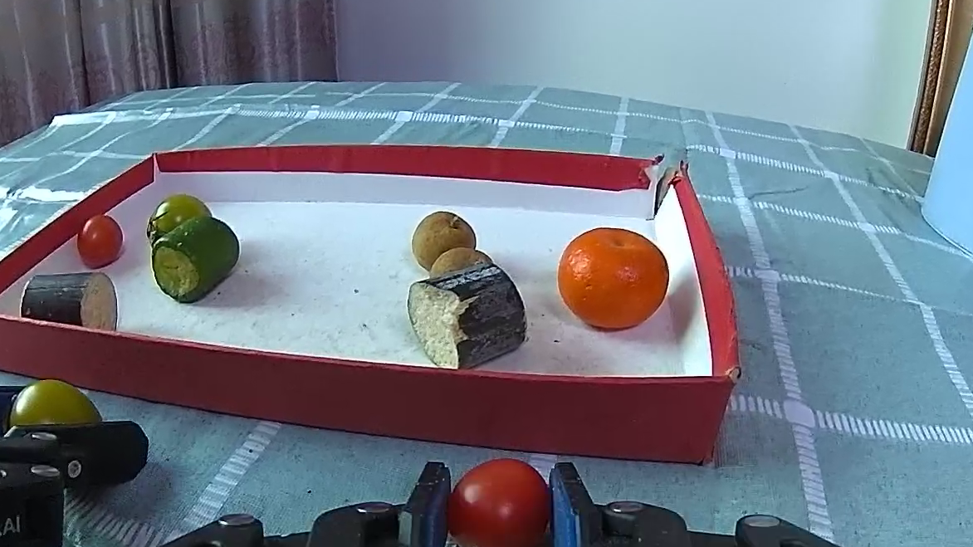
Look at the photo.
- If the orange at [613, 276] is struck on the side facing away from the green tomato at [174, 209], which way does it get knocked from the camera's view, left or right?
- Left.
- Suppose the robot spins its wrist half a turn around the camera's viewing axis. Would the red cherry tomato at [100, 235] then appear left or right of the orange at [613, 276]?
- Right.
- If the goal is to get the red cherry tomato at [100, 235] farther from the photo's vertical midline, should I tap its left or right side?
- Right.
